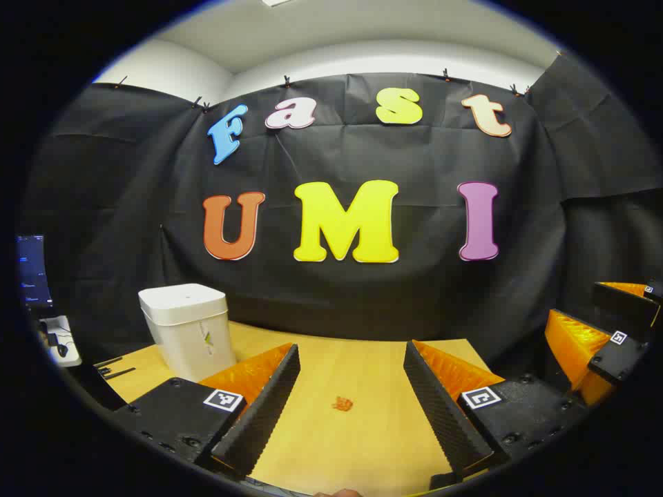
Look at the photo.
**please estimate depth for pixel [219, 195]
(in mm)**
around 602 mm

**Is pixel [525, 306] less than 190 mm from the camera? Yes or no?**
no

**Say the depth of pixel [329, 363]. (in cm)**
around 40.6 cm

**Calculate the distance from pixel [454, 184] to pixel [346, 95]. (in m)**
around 0.414 m

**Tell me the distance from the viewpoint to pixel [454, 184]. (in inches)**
around 17.1 in

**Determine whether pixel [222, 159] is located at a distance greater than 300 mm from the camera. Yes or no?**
yes

